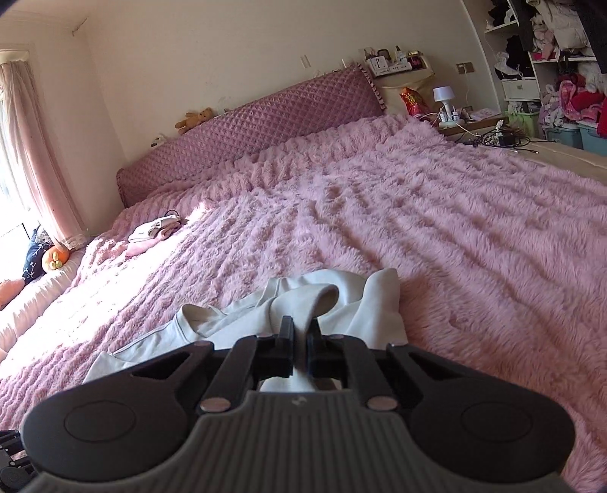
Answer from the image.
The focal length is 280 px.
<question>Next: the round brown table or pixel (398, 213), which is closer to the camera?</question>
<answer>No round brown table in view, so I can't say.</answer>
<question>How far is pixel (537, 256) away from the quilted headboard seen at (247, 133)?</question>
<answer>Approximately 1.79 metres.</answer>
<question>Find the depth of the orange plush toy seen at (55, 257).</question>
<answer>Looks like 1.17 metres.</answer>
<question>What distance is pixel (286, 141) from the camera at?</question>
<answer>1.64 metres.</answer>
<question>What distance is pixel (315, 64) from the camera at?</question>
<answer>About 1.73 metres from the camera.</answer>
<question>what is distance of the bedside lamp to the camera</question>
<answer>The depth is 1.06 metres.</answer>
